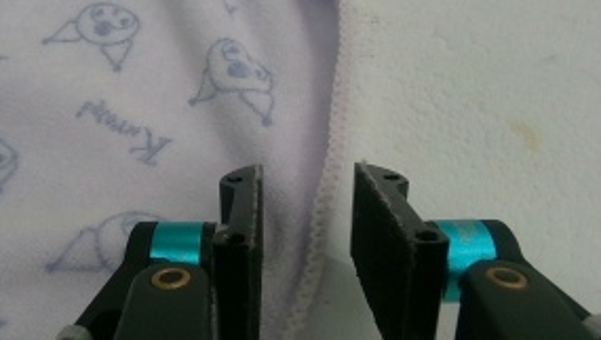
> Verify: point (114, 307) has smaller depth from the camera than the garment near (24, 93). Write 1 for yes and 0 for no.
1
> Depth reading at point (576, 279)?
~11.8cm
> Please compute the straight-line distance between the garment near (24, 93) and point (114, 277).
~7.2cm
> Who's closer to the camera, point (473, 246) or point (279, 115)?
point (473, 246)
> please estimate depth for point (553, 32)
~16.1cm
